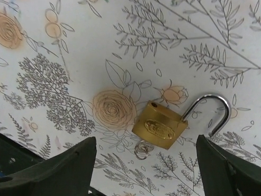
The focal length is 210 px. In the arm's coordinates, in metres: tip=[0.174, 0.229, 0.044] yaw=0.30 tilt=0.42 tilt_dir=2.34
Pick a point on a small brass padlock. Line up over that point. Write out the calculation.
Small brass padlock: at (160, 125)
Where the gripper would land: (152, 126)
Gap right in the picture ≈ 0.007 m
Gap up in the picture ≈ 0.001 m
Picture right, in the arm's axes = (cos(yaw), sin(yaw)) = (cos(0.30), sin(0.30)) = (0.955, 0.296)
Picture up, in the arm's axes = (-sin(yaw), cos(yaw)) = (-0.296, 0.955)
Move = gap right × picture right + gap up × picture up = 0.007 × (0.955, 0.296) + 0.001 × (-0.296, 0.955) = (0.006, 0.003) m
New position = tip + move = (0.174, 0.229) + (0.006, 0.003) = (0.180, 0.232) m
Length of the move = √(0.006² + 0.003²) = 0.007 m
Lined up already (within 0.02 m)? 0.007 < 0.02, so yes
